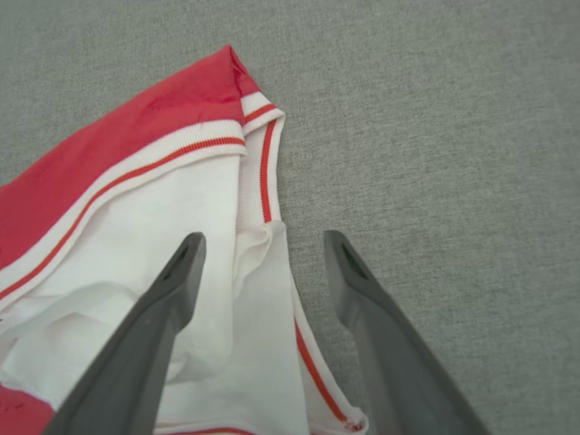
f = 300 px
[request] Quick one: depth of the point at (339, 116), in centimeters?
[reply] 14.9 cm
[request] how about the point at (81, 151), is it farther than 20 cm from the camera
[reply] no
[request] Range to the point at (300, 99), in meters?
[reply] 0.153 m
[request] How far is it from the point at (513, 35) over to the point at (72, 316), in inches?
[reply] 9.8 in
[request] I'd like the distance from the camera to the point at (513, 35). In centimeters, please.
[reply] 15.4 cm
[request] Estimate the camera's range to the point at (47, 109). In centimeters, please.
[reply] 16.3 cm
